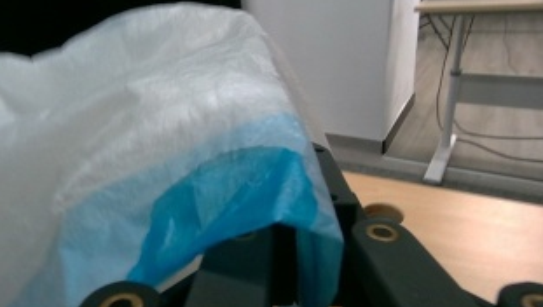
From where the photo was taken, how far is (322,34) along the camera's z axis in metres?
1.79

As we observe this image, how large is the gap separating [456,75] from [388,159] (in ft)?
1.56

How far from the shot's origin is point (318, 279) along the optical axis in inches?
2.87

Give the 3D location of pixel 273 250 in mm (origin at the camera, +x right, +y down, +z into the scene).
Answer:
(0, 18, 71)

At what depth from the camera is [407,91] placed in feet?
7.37

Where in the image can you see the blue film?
(254, 194)

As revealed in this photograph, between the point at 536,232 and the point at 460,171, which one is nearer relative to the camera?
the point at 536,232

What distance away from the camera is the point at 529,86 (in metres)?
1.60

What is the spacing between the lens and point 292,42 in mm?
1864

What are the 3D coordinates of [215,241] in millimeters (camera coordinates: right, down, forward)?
(-11, 17, 72)

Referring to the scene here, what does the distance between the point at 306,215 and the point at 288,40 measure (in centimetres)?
188.6

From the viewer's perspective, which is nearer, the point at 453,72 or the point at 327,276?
the point at 327,276

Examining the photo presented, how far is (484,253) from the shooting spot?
15.40 inches

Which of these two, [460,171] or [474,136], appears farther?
[474,136]

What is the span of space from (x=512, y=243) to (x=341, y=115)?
5.130 feet

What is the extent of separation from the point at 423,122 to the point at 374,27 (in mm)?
756

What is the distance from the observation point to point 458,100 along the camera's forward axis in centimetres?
174.2

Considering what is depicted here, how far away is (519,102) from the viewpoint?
1646mm
